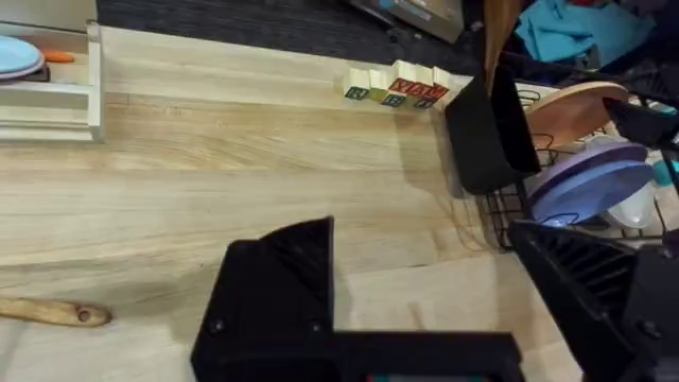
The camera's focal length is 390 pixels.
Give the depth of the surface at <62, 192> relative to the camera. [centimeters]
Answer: It's roughly 37.9 cm from the lens.
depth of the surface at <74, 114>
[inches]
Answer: Maybe 15.7 in.
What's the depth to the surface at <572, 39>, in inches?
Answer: The surface at <572, 39> sits about 77.8 in away.
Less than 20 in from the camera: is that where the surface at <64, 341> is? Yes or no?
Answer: Yes
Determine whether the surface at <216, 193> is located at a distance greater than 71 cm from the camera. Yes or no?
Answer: No
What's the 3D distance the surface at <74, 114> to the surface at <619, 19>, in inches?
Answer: The distance is about 93.5 in.
